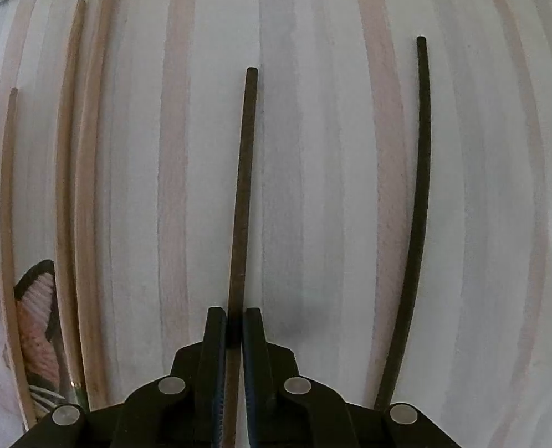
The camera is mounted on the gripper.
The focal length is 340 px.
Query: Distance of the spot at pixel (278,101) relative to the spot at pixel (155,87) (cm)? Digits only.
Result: 5.1
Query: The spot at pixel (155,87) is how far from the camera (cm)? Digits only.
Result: 12.6
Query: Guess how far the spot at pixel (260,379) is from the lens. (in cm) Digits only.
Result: 8.3
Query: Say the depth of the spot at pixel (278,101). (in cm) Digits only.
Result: 12.4
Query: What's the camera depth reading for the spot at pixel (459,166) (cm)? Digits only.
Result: 12.2
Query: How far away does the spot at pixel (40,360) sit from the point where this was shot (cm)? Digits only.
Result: 13.0
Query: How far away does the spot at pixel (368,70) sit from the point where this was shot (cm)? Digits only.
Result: 12.2
